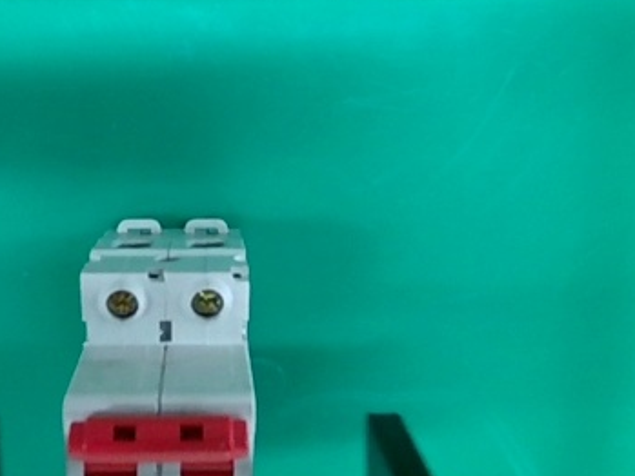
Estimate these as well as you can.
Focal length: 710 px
The breaker @ (x=162, y=438) or the surface at (x=361, y=9): which one is farther away from the camera?
Answer: The surface at (x=361, y=9)
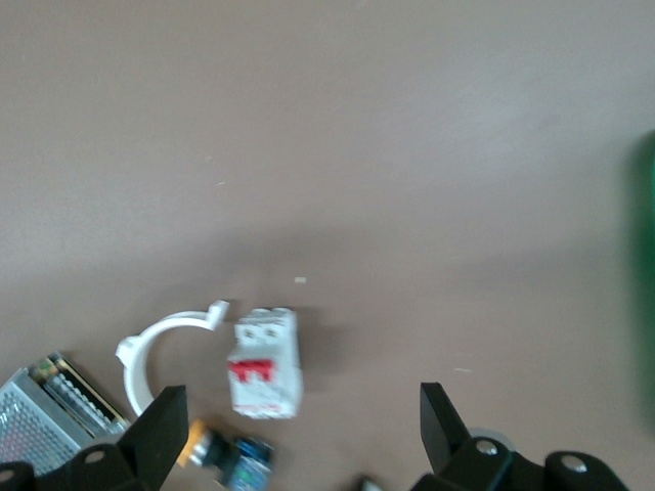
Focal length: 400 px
The surface at (x=162, y=476) or the surface at (x=564, y=28): which one is farther away from the camera?
Answer: The surface at (x=564, y=28)
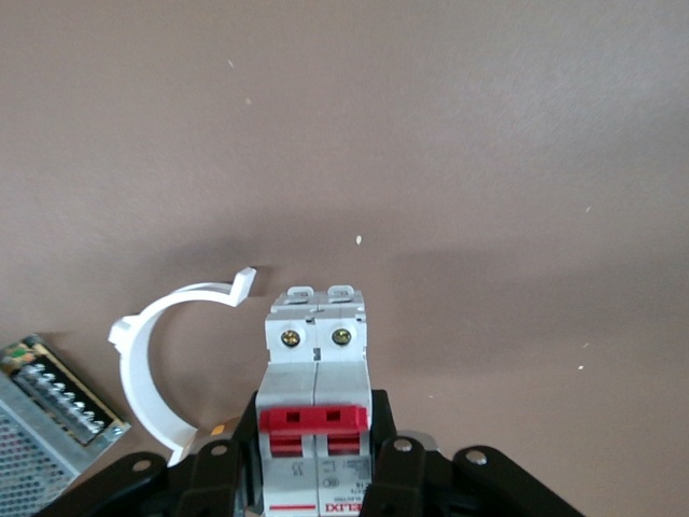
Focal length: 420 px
The surface at (x=594, y=404) or the breaker @ (x=314, y=355): which one is farther away from the camera?
Answer: The surface at (x=594, y=404)
